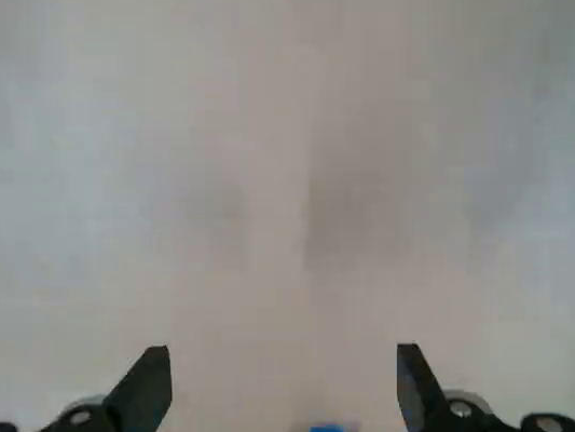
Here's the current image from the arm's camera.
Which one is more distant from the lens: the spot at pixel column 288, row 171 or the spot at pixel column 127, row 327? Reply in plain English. Of the pair the spot at pixel column 288, row 171 and the spot at pixel column 127, row 327, the one farther out is the spot at pixel column 127, row 327.
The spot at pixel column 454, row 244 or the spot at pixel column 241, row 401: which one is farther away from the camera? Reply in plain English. Of the spot at pixel column 454, row 244 and the spot at pixel column 241, row 401, the one farther from the camera is the spot at pixel column 241, row 401.
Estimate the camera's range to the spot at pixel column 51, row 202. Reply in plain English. The z-distance from the camera to the spot at pixel column 51, row 202 is 229mm.
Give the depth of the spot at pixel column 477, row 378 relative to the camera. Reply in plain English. The spot at pixel column 477, row 378 has a depth from the camera of 243mm.
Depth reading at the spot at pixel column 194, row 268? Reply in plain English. Relative to the camera, the spot at pixel column 194, row 268 sits at a depth of 235mm.
